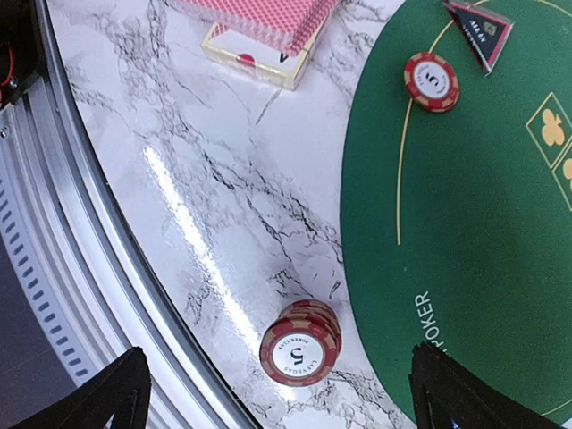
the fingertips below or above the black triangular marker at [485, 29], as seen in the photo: below
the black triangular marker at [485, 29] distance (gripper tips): 26.4 cm
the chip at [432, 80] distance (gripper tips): 18.7 cm
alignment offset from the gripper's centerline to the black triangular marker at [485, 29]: right by 16.1 cm and up by 14.1 cm
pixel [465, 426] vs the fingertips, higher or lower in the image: lower
